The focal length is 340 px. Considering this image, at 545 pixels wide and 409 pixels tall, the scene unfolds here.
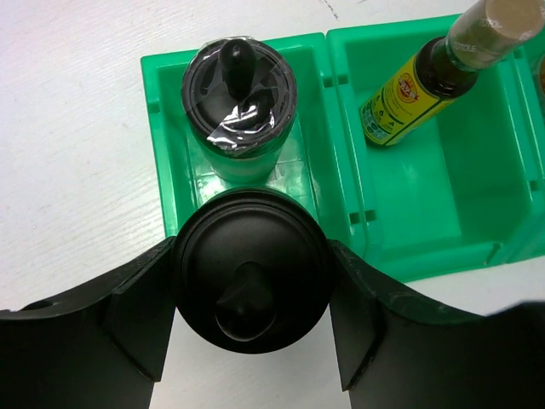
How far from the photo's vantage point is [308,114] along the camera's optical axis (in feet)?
0.834

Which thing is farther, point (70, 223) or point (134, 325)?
point (70, 223)

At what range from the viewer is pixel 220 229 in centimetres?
11.9

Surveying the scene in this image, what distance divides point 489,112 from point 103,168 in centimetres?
29.9

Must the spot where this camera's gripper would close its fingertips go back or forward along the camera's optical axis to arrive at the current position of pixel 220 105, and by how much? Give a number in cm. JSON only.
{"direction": "forward", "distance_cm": 2.2}

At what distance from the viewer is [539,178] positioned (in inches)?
8.46

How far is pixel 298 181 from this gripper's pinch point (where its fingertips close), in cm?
14.2

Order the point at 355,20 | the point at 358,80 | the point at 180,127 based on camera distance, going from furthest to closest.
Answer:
1. the point at 355,20
2. the point at 358,80
3. the point at 180,127

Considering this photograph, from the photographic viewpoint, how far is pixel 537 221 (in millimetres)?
221

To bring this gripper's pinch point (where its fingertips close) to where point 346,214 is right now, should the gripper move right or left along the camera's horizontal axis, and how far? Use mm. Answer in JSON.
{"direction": "right", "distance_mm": 55}

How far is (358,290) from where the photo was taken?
0.297 ft

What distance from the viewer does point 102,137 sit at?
0.920 ft

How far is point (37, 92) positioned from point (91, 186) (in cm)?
9.4

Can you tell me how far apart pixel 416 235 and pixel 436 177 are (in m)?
0.054

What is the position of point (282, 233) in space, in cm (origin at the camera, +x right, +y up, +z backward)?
(0.6, -0.9, -11.9)

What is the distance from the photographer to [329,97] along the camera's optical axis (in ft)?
0.700

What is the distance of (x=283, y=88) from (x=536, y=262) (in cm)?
27.9

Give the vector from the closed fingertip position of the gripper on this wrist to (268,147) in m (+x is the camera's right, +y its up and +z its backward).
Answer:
(0.007, 0.049, -0.033)

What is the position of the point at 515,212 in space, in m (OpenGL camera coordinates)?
(0.170, -0.003, -0.225)

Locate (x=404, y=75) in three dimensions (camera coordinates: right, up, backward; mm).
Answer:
(83, 80, -200)

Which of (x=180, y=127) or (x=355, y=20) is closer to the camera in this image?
(x=180, y=127)

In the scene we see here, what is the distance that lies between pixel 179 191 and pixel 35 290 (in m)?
0.163

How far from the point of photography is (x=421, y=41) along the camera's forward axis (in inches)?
9.00

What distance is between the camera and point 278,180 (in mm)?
281

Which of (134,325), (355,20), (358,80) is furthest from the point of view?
(355,20)

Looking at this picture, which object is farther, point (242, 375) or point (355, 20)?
point (355, 20)

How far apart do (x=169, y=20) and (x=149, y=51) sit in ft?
0.109
